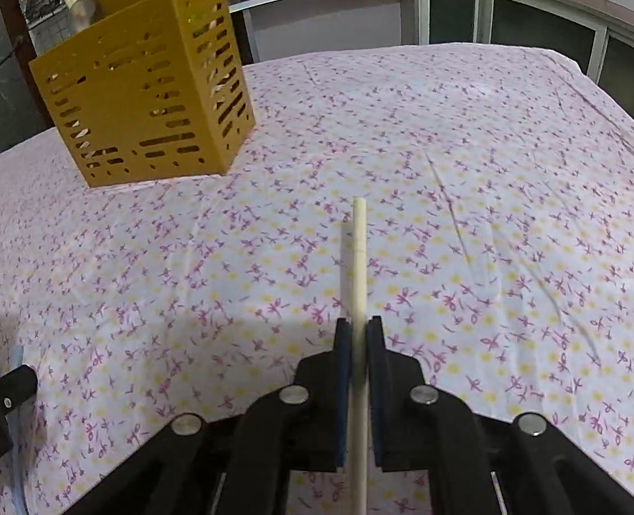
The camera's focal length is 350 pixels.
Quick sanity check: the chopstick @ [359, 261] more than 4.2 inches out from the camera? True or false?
True

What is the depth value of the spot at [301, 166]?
The spot at [301, 166] lies at roughly 8.6 inches from the camera.

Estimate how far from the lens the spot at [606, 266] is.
The z-distance from the camera to the spot at [606, 266] is 5.2 inches.

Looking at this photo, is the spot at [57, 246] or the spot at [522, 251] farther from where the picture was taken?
Of the spot at [57, 246] and the spot at [522, 251], the one farther from the camera is the spot at [57, 246].

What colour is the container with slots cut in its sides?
It is a mustard yellow.

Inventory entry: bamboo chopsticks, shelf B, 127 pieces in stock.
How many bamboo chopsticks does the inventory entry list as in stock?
127 pieces

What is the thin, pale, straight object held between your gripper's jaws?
It looks like a chopstick or a thin wooden stick.

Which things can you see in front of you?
A slotted basket, a thin stick, a floral cloth and gripper jaws.

